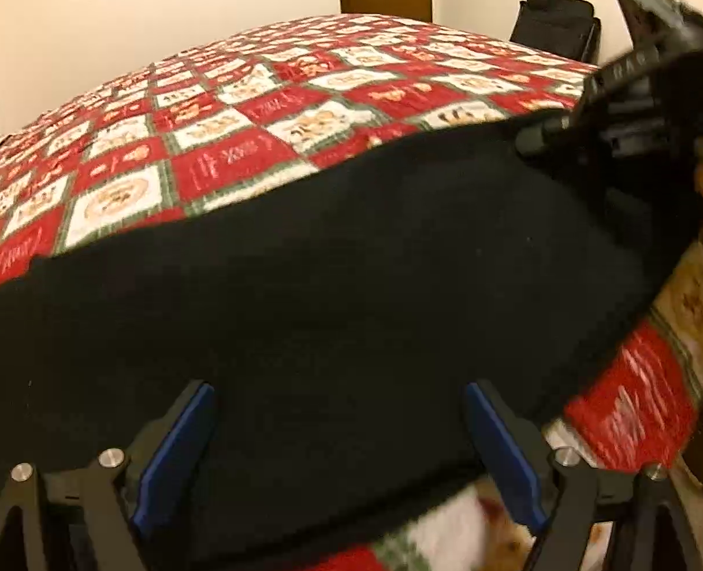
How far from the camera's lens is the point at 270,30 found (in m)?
1.035

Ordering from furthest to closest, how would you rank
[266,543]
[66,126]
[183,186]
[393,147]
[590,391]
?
[66,126]
[183,186]
[393,147]
[590,391]
[266,543]

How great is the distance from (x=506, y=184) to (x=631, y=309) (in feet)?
0.297

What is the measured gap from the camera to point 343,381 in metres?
0.107

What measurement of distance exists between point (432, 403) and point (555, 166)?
0.547 ft

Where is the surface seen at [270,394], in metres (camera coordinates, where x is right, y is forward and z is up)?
(-0.025, 0.104, -0.034)

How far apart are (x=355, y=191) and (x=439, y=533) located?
14.4 cm

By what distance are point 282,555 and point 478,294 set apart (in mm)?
110

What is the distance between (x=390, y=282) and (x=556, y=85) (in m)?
0.360

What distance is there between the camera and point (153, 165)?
24.3cm

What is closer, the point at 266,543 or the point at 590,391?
the point at 266,543

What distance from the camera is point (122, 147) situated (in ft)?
0.960

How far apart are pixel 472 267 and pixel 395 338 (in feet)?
0.147

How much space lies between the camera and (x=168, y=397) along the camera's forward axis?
0.335ft

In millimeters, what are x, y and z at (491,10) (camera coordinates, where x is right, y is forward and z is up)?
(1032, 1824, 1980)

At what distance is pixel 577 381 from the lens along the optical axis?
0.105 metres

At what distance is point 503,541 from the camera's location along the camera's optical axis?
0.083m

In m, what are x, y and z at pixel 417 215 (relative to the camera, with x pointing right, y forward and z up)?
(0.029, 0.152, 0.031)

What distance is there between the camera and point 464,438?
97mm

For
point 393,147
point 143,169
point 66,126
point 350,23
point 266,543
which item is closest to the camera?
point 266,543

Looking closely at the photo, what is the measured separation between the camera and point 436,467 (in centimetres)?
9.2

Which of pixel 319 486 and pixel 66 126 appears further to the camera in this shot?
pixel 66 126
